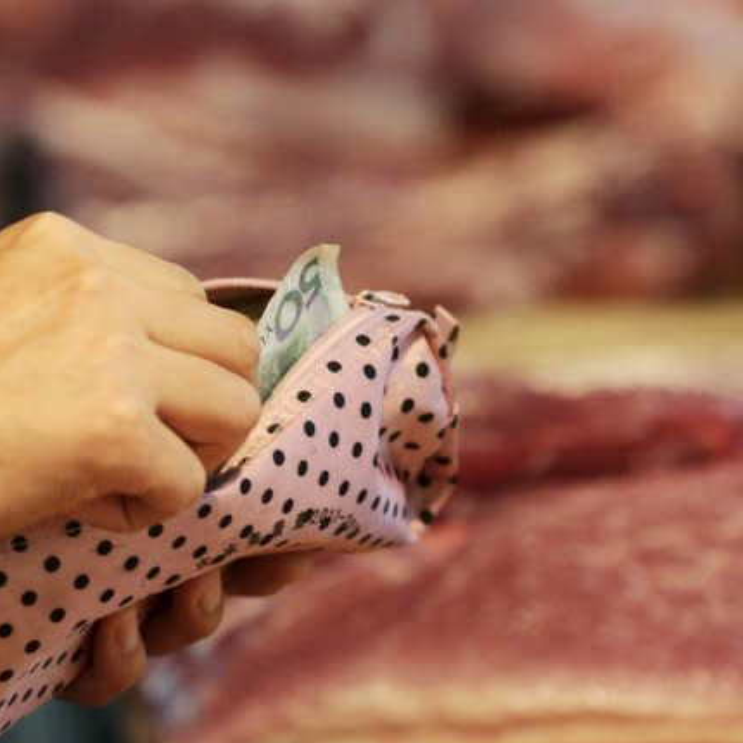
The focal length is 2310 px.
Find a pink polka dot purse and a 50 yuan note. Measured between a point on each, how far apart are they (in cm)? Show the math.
Pink polka dot purse: pixel (256, 503), depth ~ 59.5 cm
50 yuan note: pixel (299, 313), depth ~ 62.0 cm
Offset in the image plane ~ 5.1 cm
Depth offset = 62.0 - 59.5 = 2.5 cm
Total distance = sqrt(offset in the image plane**2 + depth offset**2) = sqrt(5.1**2 + 2.5**2) = 5.7 cm
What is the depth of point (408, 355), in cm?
63.9
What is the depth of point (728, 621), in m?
0.802
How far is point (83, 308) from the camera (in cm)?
55.4
